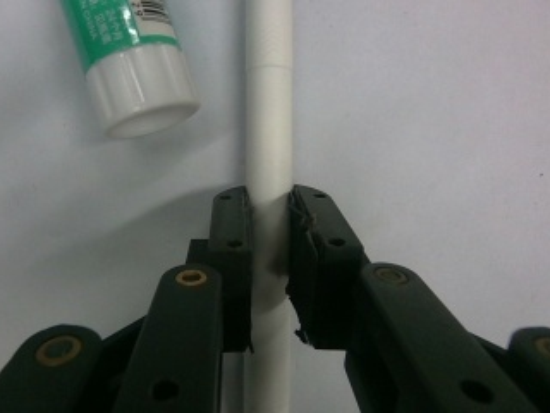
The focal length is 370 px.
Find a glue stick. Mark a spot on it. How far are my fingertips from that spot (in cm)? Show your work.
Where the fingertips would meet: at (267, 228), depth ~ 11.2 cm
Glue stick: at (128, 59), depth ~ 8.0 cm
Forward = object depth - fingertip depth = 8.0 - 11.2 = -3.2 cm
Right of the fingertips ~ -3.3 cm
Down from the fingertips ~ -3.8 cm
Total distance = sqrt(forward**2 + right**2 + down**2) = sqrt((-3.2)**2 + (-3.3)**2 + (-3.8)**2) = 6.0 cm
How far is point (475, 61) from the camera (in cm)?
10.9
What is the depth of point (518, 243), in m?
0.112
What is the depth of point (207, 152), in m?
0.106
